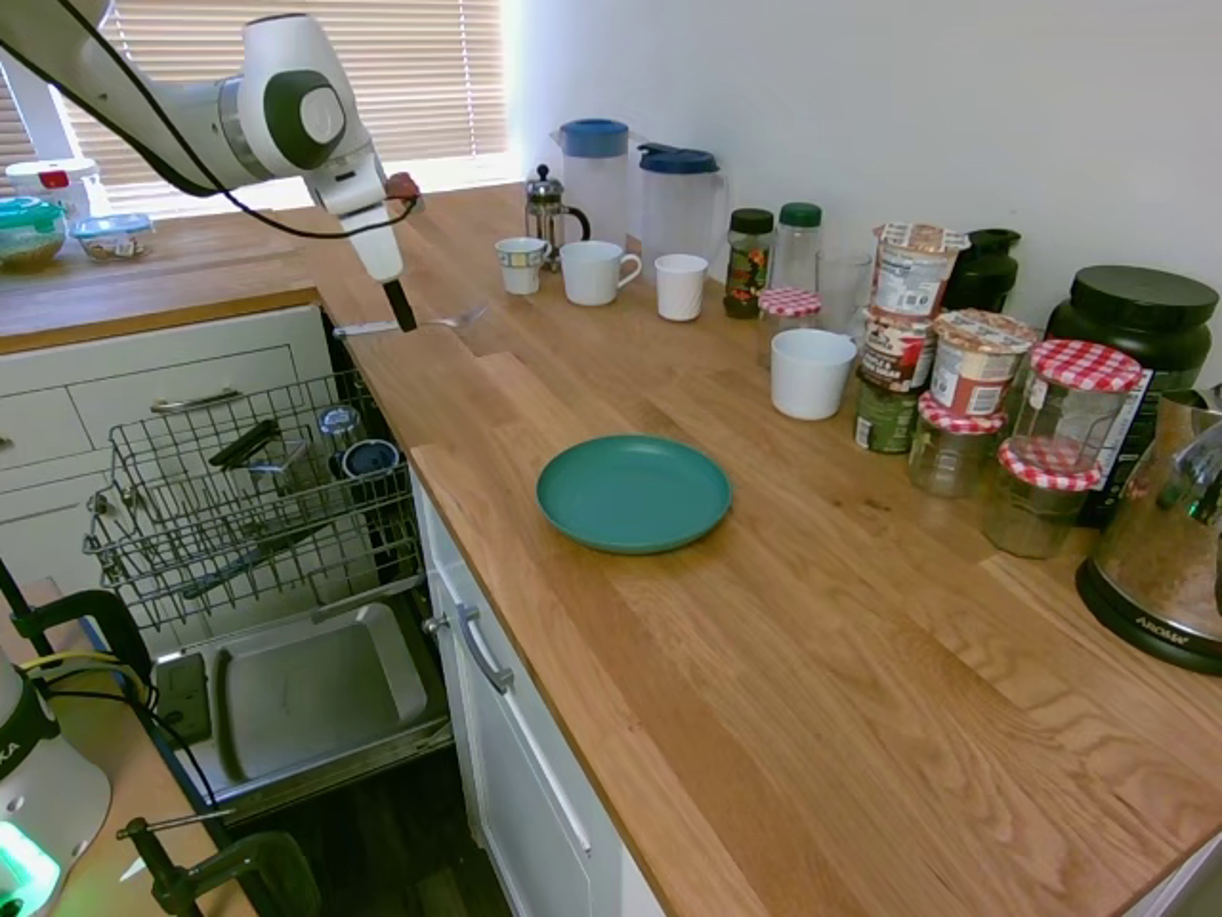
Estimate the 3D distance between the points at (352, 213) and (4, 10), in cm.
32.0
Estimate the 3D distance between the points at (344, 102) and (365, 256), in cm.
15.7
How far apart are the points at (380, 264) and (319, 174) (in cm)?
11.2
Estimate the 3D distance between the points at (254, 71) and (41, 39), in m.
0.18
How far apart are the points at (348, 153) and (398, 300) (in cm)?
18.4
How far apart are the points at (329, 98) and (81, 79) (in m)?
0.20
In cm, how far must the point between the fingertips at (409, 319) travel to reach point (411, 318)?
1.3
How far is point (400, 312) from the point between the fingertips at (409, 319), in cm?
2.5
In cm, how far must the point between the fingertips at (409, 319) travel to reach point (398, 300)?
4.0
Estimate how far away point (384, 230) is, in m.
0.79
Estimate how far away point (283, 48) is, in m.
0.70
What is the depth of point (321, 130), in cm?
70.7
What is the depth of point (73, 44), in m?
0.53
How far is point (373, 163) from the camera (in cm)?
79.6
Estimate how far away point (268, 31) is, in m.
0.70
